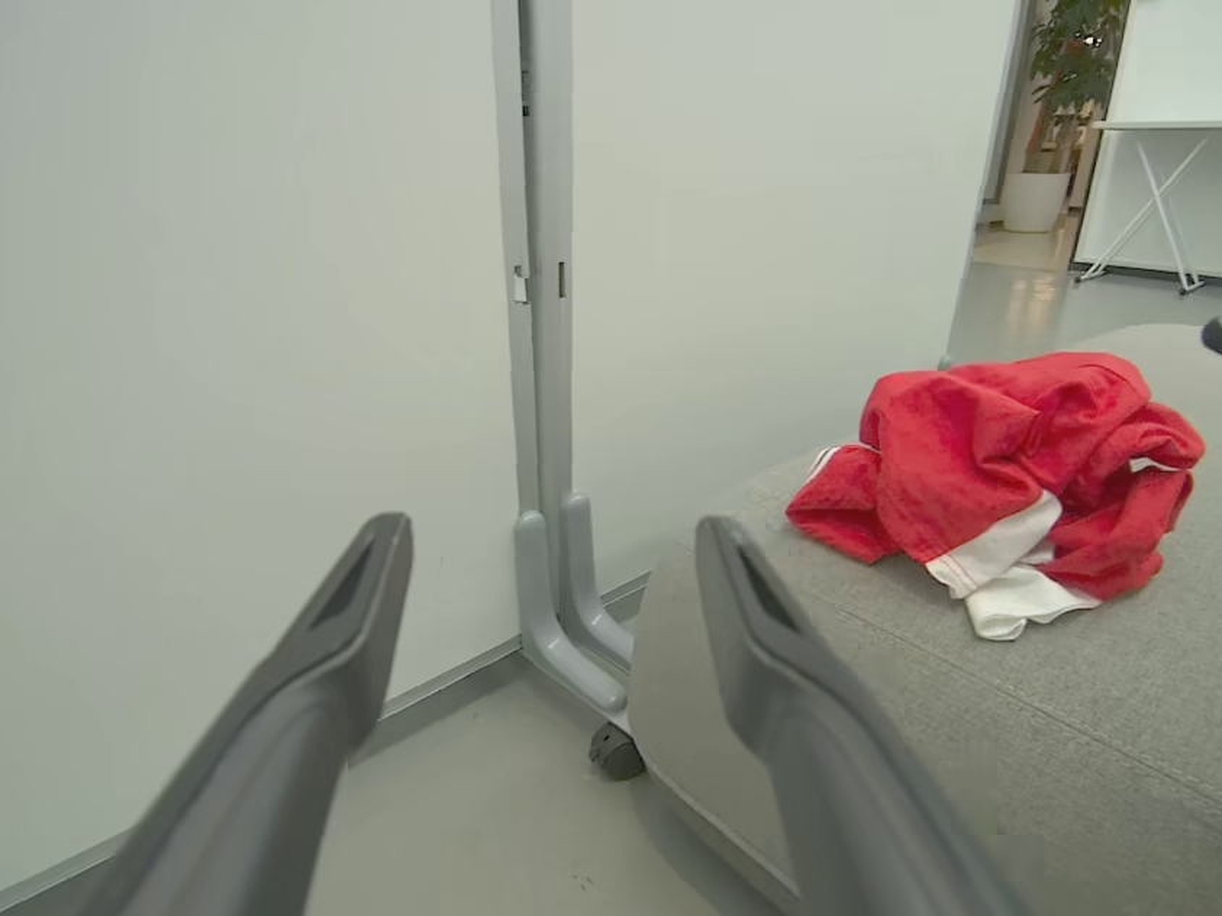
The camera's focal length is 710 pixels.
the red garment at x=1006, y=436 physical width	0.131 meters
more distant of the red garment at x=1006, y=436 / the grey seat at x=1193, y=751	the red garment
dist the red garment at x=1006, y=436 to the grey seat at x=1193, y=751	0.176 meters
